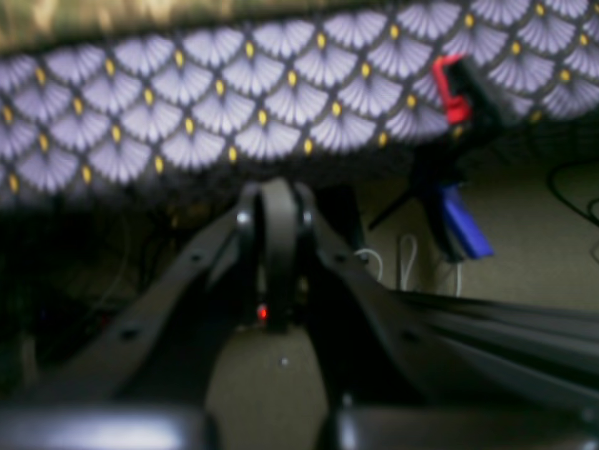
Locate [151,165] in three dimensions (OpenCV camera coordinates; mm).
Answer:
(-80, -32, 177)

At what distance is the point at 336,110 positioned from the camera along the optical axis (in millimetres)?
189

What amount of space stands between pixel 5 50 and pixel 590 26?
1.079 ft

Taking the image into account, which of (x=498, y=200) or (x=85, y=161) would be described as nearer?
(x=85, y=161)

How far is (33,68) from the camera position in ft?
0.575

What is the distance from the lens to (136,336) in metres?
0.061

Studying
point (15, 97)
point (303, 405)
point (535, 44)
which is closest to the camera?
point (15, 97)

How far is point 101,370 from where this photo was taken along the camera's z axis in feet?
0.170

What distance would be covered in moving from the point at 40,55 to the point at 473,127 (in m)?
0.242

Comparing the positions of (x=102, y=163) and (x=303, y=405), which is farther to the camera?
(x=303, y=405)

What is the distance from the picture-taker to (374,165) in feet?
0.699

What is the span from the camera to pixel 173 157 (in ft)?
0.585

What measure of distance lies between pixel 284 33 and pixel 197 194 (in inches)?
4.12

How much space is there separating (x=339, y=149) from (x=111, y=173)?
0.125 metres

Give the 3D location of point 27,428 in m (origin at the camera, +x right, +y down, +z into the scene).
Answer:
(-0.031, 0.023, 0.035)

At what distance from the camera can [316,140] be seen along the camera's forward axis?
187 millimetres

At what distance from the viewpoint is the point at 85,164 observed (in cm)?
17.5

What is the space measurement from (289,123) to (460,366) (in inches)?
5.99

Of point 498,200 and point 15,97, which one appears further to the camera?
point 498,200

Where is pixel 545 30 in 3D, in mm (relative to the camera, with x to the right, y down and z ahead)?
(138, -109, 203)

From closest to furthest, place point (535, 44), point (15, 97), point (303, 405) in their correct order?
point (15, 97) → point (535, 44) → point (303, 405)

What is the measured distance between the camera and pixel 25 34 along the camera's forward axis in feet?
0.564

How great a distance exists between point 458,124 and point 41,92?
23.0cm
